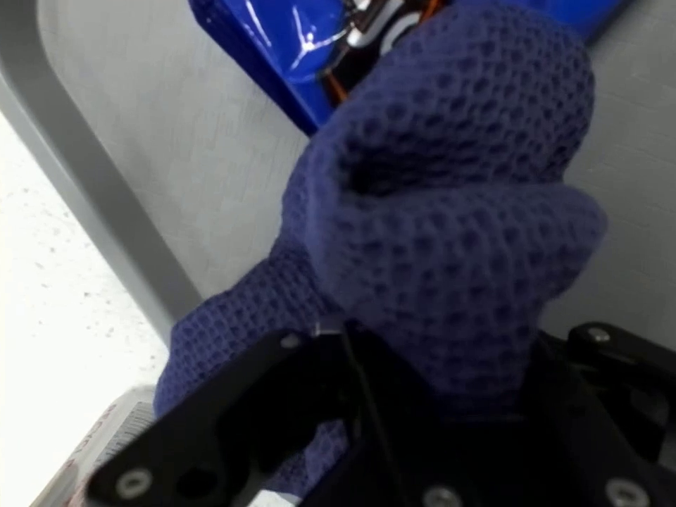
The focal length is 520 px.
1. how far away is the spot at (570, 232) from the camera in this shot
10.0 cm.
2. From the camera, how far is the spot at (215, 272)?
22.6 cm.
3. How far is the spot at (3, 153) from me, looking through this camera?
21.6 cm.
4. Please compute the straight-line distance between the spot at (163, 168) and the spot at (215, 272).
5.0 cm.
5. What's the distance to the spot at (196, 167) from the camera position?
20.7 cm.
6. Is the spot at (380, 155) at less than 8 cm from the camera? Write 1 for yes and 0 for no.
0
